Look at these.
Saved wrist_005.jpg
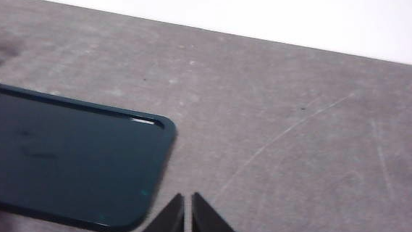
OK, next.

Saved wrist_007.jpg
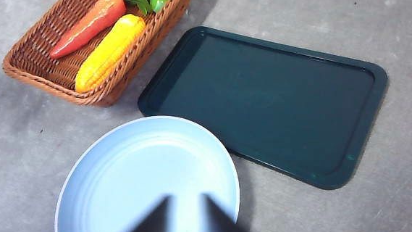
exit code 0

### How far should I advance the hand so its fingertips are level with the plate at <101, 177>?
9.3 in

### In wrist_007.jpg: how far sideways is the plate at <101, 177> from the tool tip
left by 4.0 in

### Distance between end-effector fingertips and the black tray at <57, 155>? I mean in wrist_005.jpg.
8.5 in

